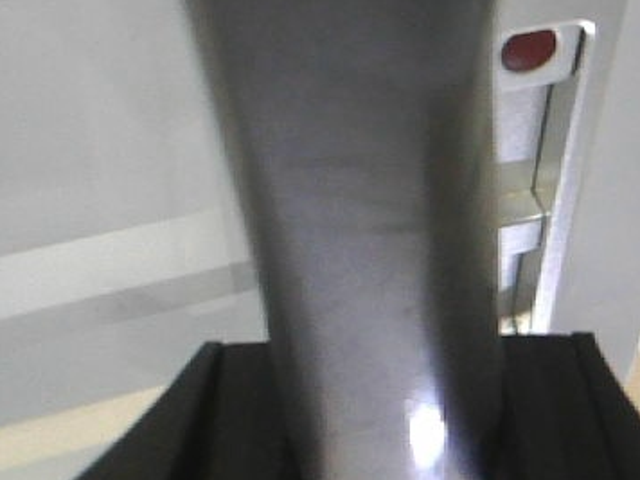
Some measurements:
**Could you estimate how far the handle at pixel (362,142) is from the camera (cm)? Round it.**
6 cm

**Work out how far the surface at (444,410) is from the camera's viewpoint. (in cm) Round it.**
9 cm

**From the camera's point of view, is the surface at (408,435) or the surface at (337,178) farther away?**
The surface at (408,435)

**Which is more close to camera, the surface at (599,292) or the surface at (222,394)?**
The surface at (222,394)

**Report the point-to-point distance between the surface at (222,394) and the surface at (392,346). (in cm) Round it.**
3 cm

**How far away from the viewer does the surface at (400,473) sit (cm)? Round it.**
10 cm

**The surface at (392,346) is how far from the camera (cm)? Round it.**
8 cm

